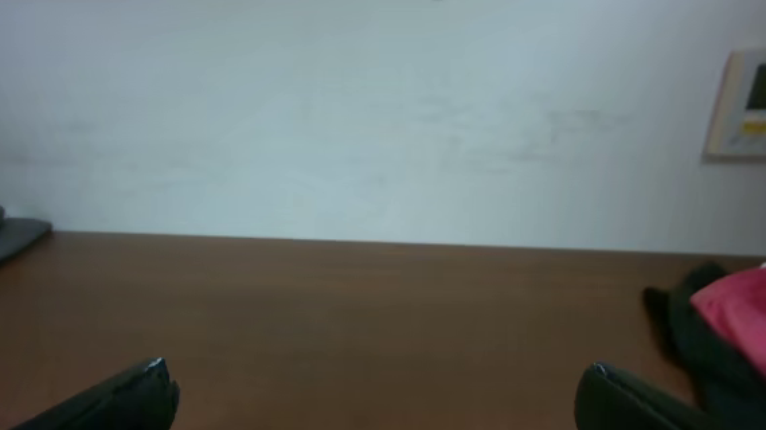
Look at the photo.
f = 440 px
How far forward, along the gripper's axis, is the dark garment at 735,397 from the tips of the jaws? 180 mm
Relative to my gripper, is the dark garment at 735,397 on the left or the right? Right
